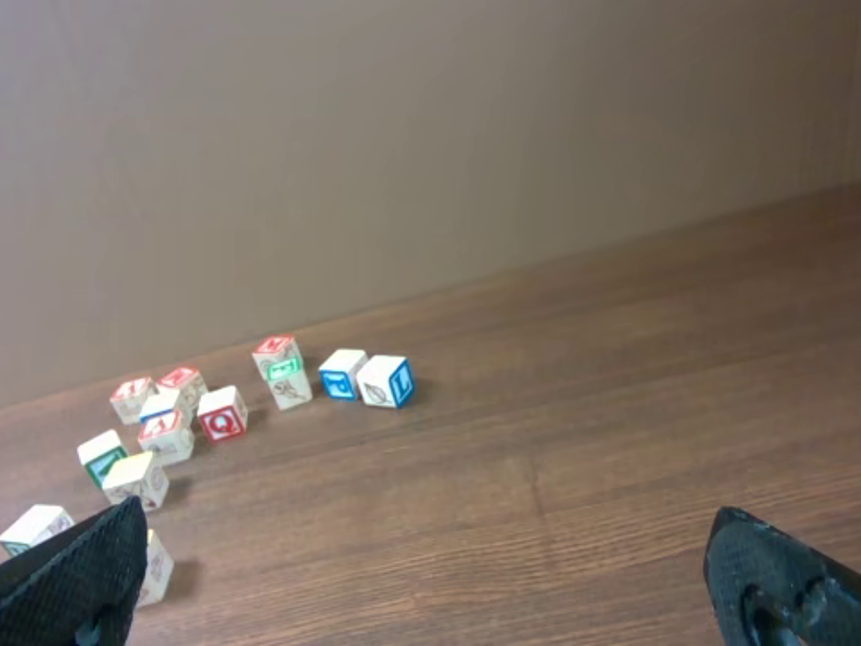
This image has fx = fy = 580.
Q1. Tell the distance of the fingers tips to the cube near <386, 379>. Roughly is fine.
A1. 14 inches

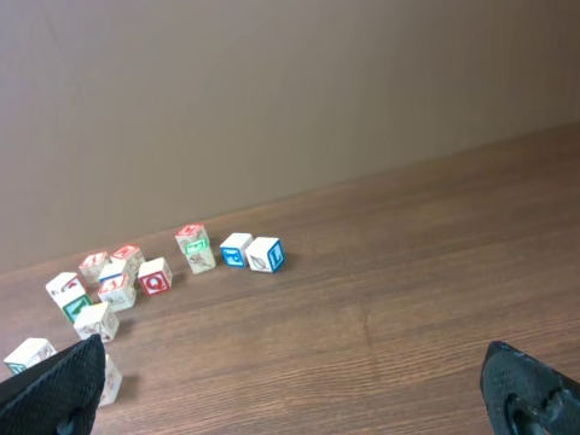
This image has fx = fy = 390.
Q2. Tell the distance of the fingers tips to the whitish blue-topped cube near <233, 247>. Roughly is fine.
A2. 15 inches

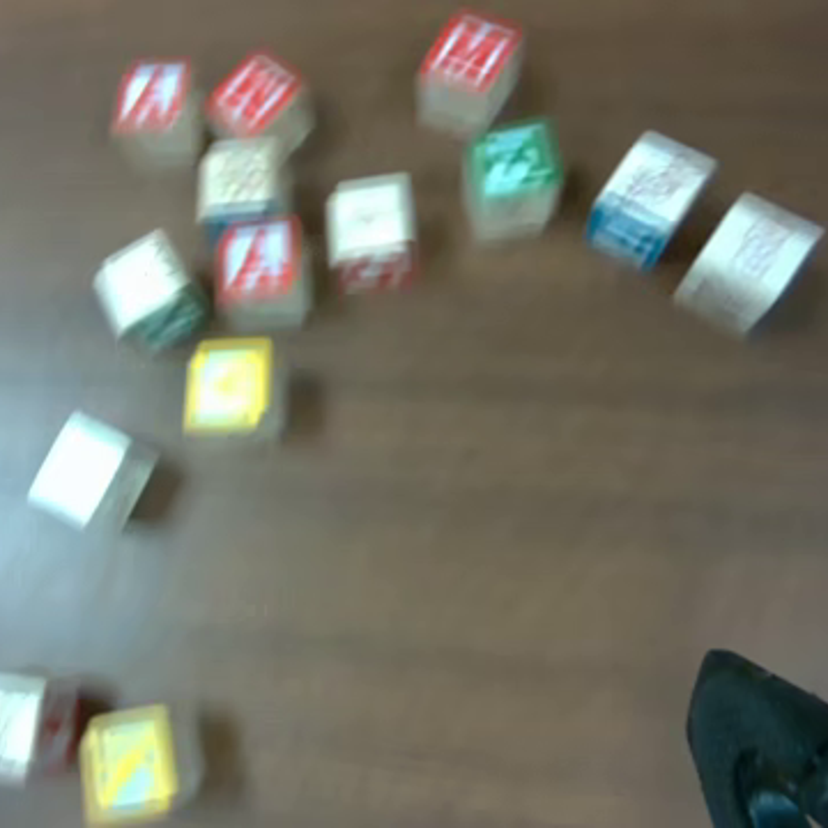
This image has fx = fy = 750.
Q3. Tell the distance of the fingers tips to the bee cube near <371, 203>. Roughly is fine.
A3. 9 inches

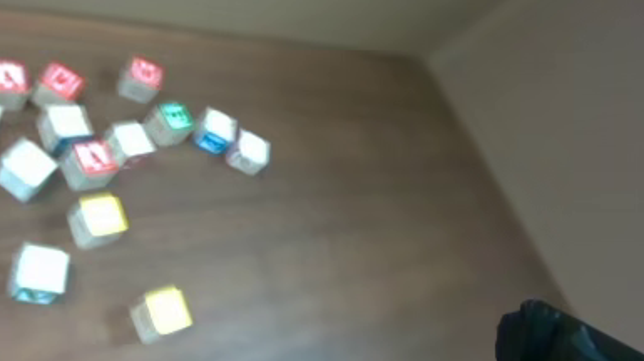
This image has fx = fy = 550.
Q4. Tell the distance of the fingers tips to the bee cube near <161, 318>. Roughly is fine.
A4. 13 inches

